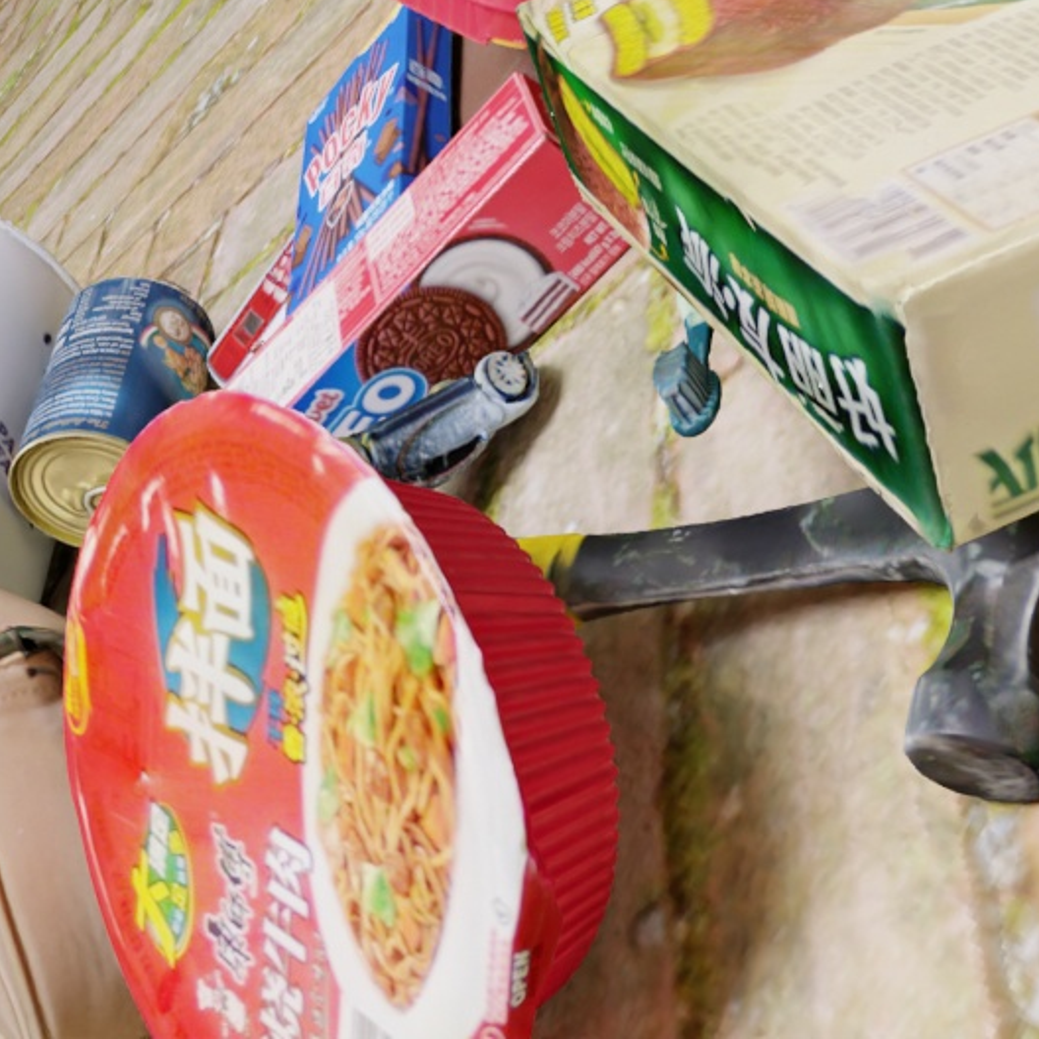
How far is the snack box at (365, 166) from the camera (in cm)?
74.6
